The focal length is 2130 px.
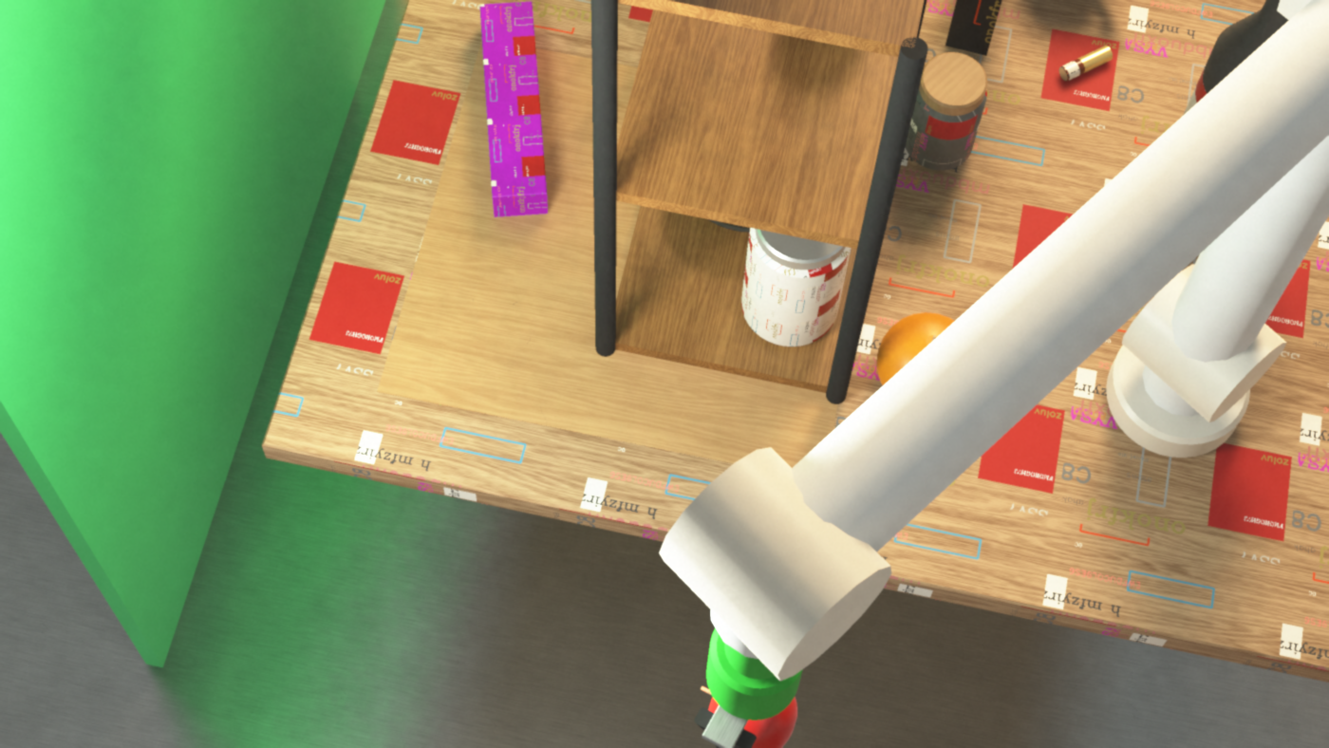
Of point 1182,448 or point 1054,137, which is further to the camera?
point 1054,137

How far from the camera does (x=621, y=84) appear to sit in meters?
1.943

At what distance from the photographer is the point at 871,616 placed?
98.04 inches

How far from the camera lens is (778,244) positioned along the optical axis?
1689mm

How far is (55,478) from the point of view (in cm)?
196.2

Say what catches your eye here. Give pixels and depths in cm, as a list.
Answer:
- box (513, 109): 188.6 cm
- battery (1085, 63): 194.9 cm

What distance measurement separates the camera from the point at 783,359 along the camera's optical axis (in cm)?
181.1

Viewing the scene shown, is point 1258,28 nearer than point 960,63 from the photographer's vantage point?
Yes

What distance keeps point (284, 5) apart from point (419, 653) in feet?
2.469

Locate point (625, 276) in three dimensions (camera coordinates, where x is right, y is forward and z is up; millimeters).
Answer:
(-34, 1842, 84)

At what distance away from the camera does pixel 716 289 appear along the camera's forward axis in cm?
183.9

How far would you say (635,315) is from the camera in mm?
1826

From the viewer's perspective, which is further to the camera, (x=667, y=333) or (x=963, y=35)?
(x=963, y=35)

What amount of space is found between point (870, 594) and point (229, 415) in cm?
146.4

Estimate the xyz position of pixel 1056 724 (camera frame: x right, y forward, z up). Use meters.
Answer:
(0.448, 2.439, -0.401)

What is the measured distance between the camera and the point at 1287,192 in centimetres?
144.5

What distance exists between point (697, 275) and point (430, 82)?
0.316 m

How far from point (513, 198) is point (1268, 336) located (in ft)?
2.113
